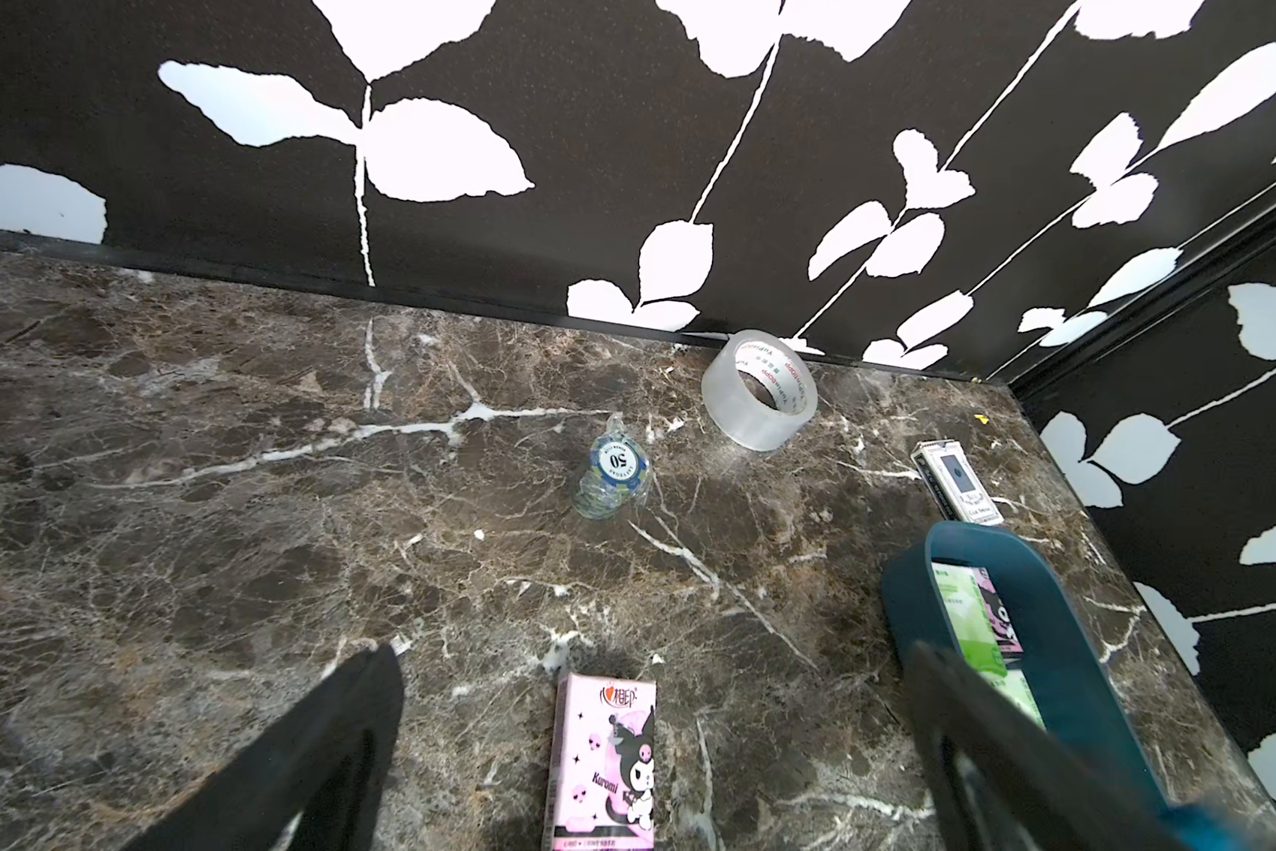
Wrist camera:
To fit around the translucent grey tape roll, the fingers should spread 93 mm.
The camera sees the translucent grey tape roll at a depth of 443 mm.
